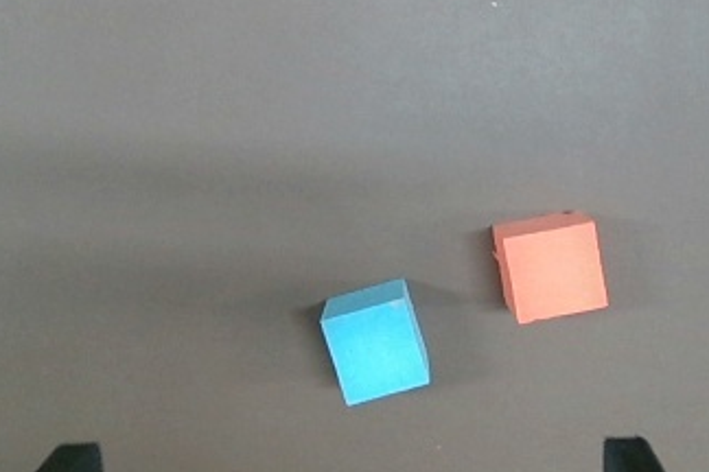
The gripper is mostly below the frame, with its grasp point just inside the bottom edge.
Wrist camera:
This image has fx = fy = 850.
Is the arm lined up on the loose blue block, give or take 2 in?
No
